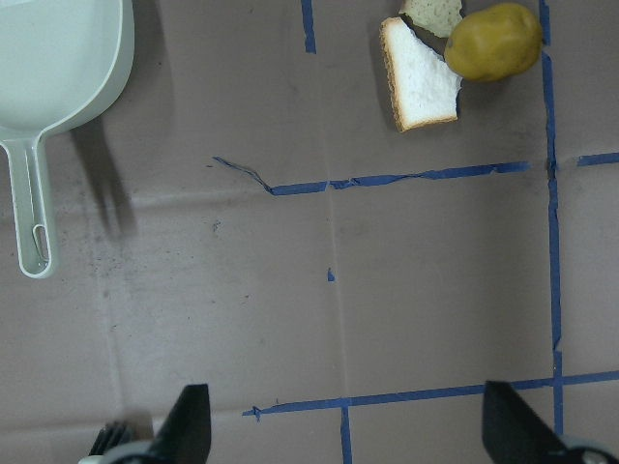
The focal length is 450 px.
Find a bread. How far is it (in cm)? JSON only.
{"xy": [424, 87], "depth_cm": 44.2}
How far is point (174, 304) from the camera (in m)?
0.485
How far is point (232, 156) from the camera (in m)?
0.466
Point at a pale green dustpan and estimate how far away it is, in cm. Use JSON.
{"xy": [65, 48], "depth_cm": 45.2}
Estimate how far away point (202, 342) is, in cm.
49.0
